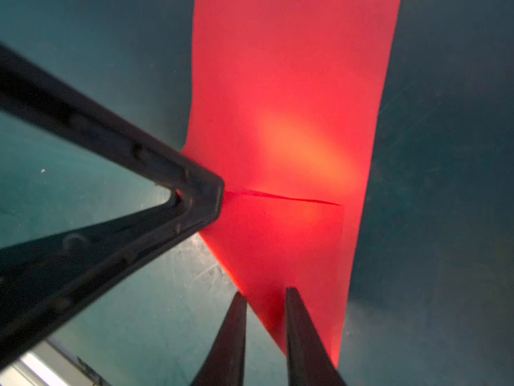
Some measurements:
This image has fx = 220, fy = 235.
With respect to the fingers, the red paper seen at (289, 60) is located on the right.
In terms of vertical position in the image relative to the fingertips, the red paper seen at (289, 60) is further up.
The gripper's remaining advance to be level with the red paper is 0.06 metres.
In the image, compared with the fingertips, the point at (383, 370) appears lower.
